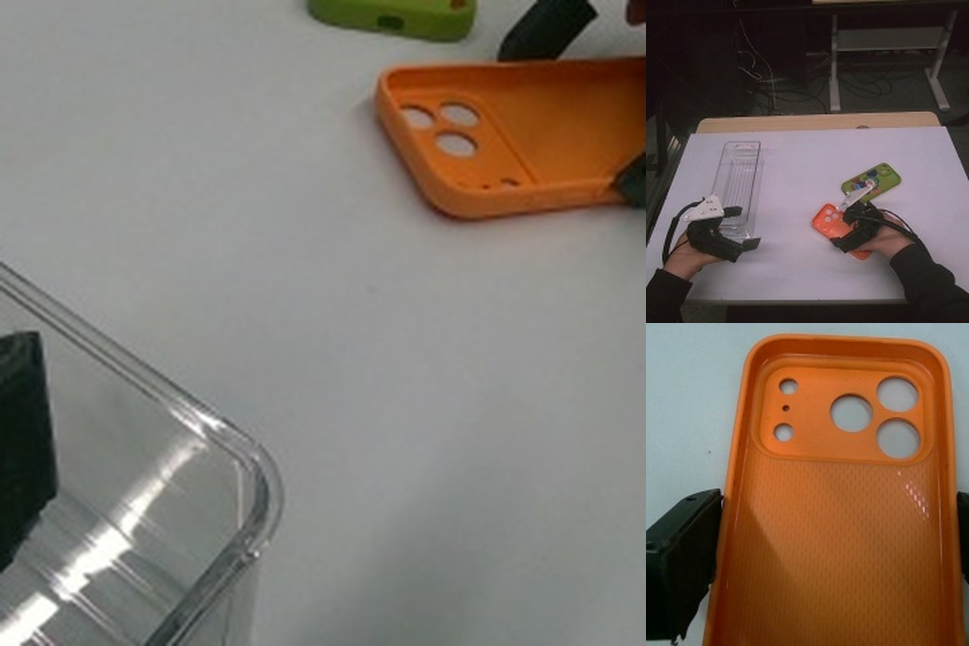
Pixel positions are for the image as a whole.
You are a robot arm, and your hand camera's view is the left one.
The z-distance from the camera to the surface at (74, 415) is 18.3 cm.
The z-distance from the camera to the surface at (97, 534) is 16.5 cm.
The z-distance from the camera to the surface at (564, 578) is 16.9 cm.
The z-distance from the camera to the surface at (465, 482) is 18.2 cm.
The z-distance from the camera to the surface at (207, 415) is 18.5 cm.
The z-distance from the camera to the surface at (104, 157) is 24.6 cm.
